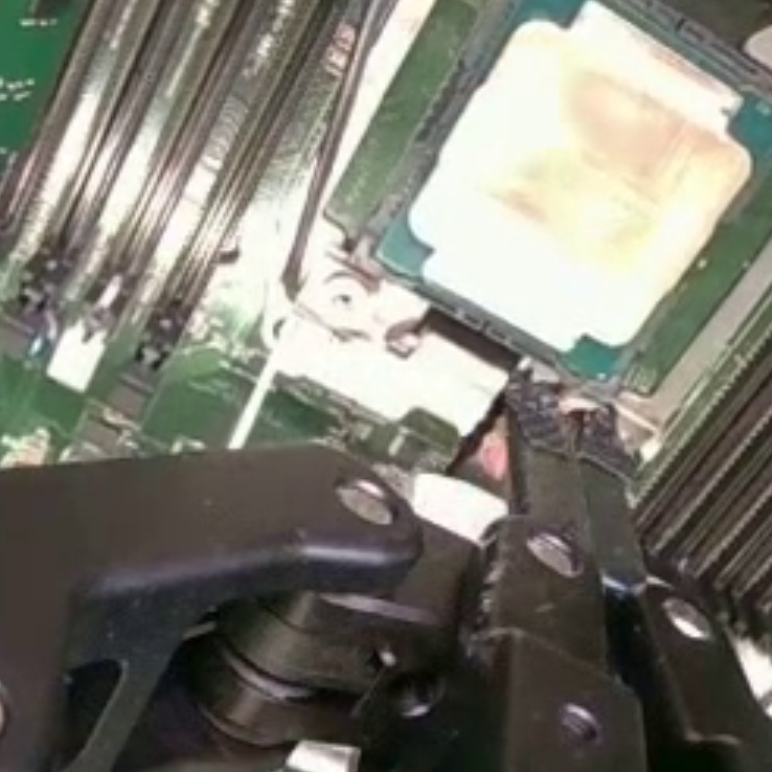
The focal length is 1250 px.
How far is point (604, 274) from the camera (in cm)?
20.1
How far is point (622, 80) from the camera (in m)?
0.185
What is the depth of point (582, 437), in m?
0.158
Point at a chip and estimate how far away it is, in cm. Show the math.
Location: (575, 149)
Edges: (492, 316), (667, 52)
Apparent size = √((667 − 492)² + (316 − 52)²) = 317 px
Physical size ≈ 4.9 cm
Distance from the camera = focal length × physical size / apparent size = 1250 × 4.9 / 317 = 19.3 cm
